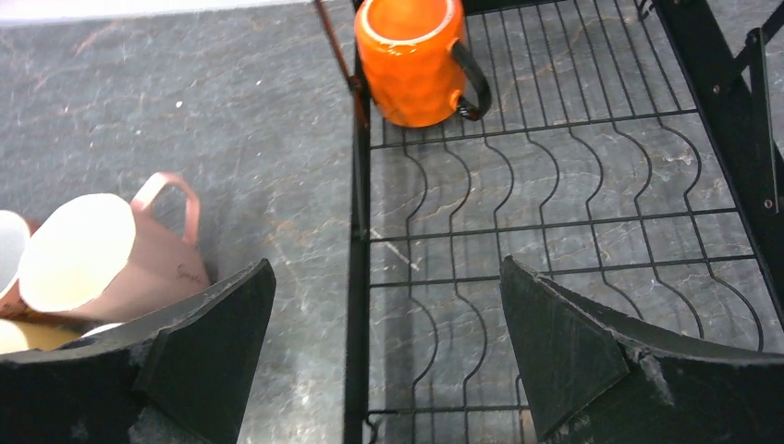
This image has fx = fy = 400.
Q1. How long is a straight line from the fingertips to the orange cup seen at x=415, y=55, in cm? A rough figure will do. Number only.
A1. 20

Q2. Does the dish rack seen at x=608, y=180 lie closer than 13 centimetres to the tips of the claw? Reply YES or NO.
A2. NO.

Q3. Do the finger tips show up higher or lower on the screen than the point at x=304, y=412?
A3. Higher.

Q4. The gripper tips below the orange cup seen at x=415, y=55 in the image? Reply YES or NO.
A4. YES.

